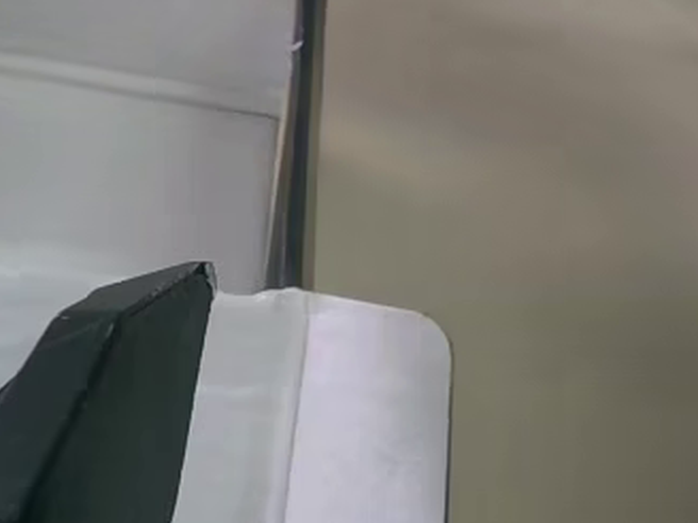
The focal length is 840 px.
How far does the point at 113,290 lie from the point of view of this shot (centimeters)? -> 9.0 centimetres
the point at 511,7 or the point at 416,179 nearer to camera -> the point at 416,179
So how far away from us is the point at 73,98 in this picture (centimeters)? -> 20.7 centimetres
how far apart the point at 577,26 and the point at 113,290
(in centimeters) -> 23.8 centimetres
Find the depth of the point at 422,152. (in centimeters) -> 22.2 centimetres
